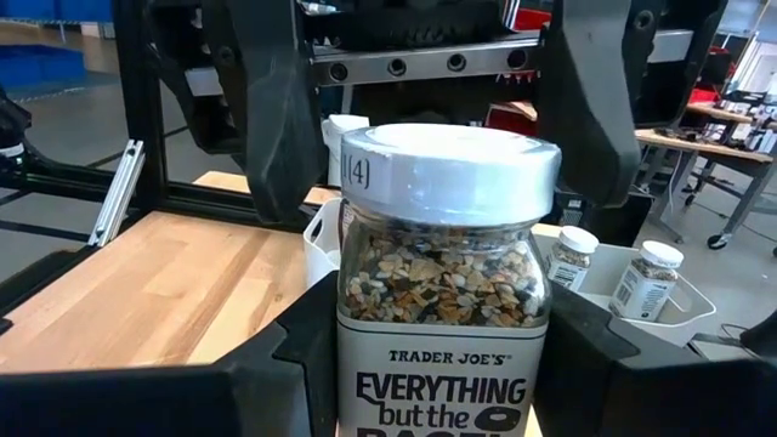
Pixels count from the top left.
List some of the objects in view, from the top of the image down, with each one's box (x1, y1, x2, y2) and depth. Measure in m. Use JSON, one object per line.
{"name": "blue plastic bin", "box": [0, 45, 86, 87], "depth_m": 3.138}
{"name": "wooden desk", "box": [636, 130, 775, 249], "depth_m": 2.899}
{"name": "white plastic bin", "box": [302, 198, 341, 288], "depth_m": 0.513}
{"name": "wooden desk", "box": [0, 212, 306, 373], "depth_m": 0.442}
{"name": "white plastic bin", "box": [533, 226, 716, 347], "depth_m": 0.447}

